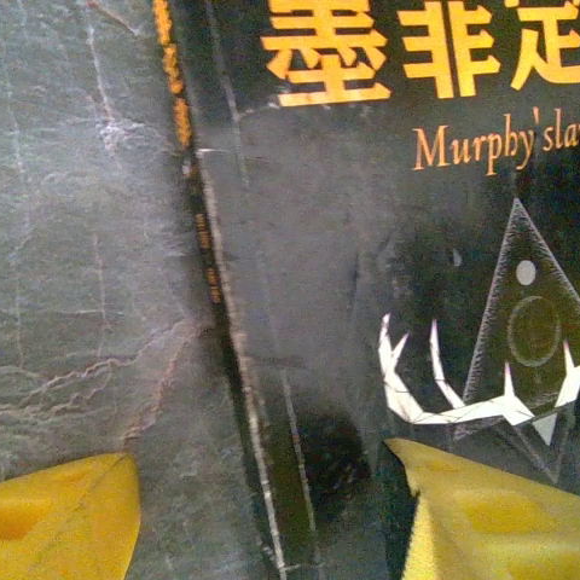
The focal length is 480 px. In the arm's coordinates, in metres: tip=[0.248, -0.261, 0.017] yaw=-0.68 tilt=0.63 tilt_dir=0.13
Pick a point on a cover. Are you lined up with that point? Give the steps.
Cover: pixel (417, 169)
Going straight down, the gripper lands at: (258, 466)
Gap right in the picture ≈ 0.038 m
Gap up in the picture ≈ 0.061 m
Picture right, in the arm's axes = (cos(yaw), sin(yaw)) = (cos(-0.68), sin(-0.68)) = (0.778, -0.629)
Picture up, in the arm's axes = (-sin(yaw), cos(yaw)) = (0.629, 0.778)
Move = gap right * picture right + gap up * picture up = 0.038 * (0.778, -0.629) + 0.061 * (0.629, 0.778) = (0.068, 0.024) m
Target = tip + move = (0.248, -0.261) + (0.068, 0.024) = (0.316, -0.237) m
Length of the move = sqrt(0.068^2 + 0.024^2) = 0.072 m
Lined up (within 0.02 m)? 0.072 >= 0.02, so no
